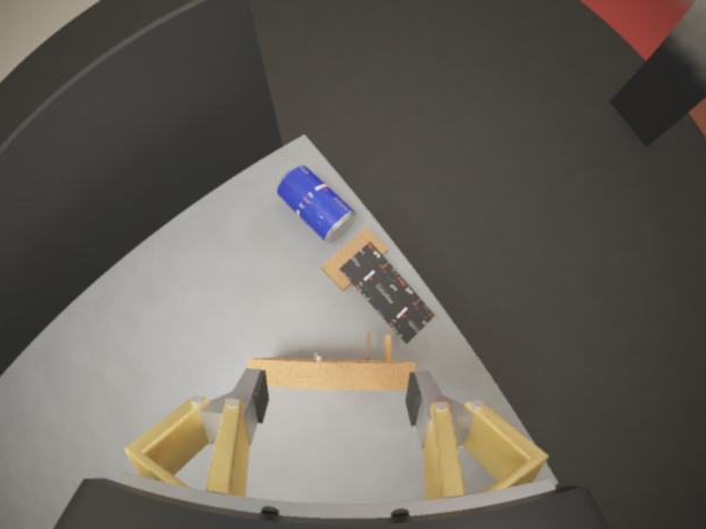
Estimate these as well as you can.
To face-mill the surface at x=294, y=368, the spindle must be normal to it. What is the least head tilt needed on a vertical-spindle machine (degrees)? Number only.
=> 0
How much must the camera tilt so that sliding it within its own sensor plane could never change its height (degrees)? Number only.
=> 15
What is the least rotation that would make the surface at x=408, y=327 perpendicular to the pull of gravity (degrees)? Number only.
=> 8
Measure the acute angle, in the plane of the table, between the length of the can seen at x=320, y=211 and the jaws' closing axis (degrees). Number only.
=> 46
